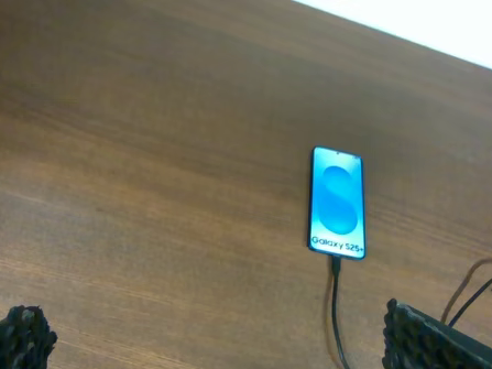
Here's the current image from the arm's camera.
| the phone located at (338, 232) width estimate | 7 cm. |
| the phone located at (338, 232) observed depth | 46 cm. |
